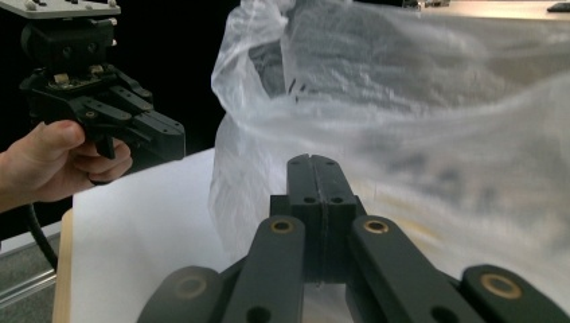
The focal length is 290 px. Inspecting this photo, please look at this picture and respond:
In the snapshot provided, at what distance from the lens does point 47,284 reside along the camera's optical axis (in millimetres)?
1292

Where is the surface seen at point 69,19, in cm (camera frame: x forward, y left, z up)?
(22.4, 16.6, 10.9)

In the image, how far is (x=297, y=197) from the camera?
0.276 feet

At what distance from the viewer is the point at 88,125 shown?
0.212 meters

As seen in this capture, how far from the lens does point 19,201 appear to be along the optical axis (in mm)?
269

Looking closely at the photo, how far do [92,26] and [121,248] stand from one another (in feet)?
0.913

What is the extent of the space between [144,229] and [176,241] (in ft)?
0.198

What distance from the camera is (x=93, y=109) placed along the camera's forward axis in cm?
21.5

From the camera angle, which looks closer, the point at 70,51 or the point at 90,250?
the point at 70,51

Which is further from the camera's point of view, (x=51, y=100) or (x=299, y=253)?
(x=51, y=100)

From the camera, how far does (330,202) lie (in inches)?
3.14

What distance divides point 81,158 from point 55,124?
5.3 cm

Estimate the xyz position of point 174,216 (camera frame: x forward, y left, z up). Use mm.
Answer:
(433, 164, -81)

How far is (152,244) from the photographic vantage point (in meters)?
0.387

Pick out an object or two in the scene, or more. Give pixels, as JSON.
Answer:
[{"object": "bag", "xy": [417, 101]}]

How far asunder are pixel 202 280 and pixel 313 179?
5.0 cm

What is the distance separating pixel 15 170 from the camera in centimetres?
24.2

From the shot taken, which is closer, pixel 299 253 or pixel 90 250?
pixel 299 253
